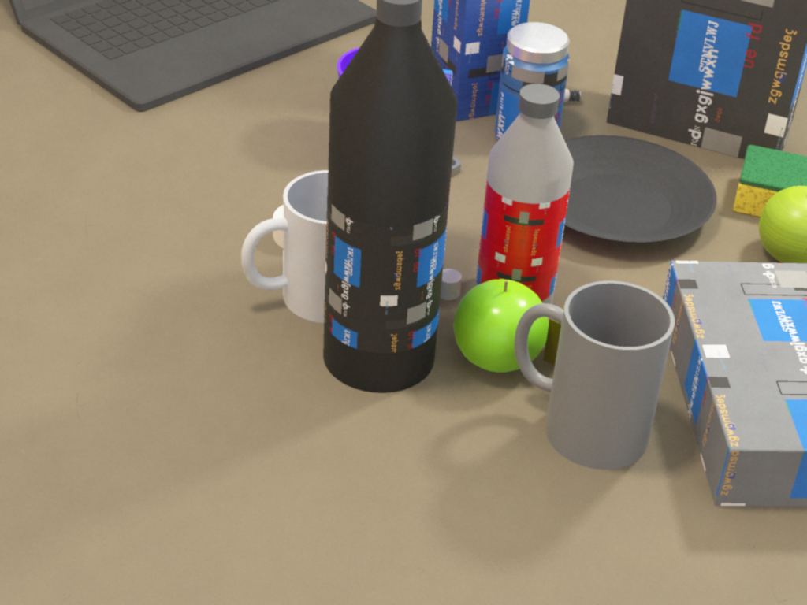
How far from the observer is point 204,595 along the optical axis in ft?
3.081

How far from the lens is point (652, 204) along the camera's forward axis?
1.320 meters

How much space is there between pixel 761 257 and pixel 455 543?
17.65 inches

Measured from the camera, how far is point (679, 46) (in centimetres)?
135.8

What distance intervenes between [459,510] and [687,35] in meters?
0.567

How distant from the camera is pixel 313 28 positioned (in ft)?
5.033

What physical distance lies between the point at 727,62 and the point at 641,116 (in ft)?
0.350

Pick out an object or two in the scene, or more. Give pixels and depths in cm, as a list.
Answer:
- bottle (526, 198): 110.9 cm
- plate (635, 190): 133.7 cm

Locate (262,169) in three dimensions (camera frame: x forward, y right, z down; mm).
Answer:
(1337, -130, -123)

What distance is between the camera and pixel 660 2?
134.1cm

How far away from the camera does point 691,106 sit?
138.8 centimetres

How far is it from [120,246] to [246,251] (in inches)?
6.14

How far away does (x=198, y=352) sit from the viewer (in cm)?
112.8

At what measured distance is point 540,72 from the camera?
4.348 ft

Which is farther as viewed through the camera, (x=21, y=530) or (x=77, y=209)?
(x=77, y=209)

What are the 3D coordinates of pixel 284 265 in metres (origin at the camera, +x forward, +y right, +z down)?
(1.161, -0.095, -0.029)

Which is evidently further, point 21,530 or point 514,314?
point 514,314

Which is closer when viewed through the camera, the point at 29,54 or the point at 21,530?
the point at 21,530
